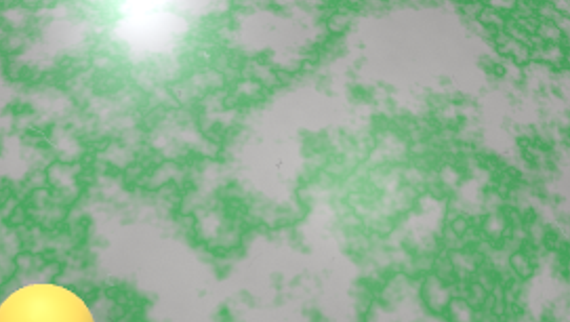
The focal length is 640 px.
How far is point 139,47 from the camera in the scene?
315 millimetres

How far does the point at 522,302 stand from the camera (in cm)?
26.9

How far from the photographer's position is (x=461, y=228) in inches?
11.16

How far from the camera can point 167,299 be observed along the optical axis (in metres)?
0.252

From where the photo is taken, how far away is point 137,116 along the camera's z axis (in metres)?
0.294

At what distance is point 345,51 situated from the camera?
0.327 m

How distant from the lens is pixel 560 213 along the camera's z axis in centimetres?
29.3
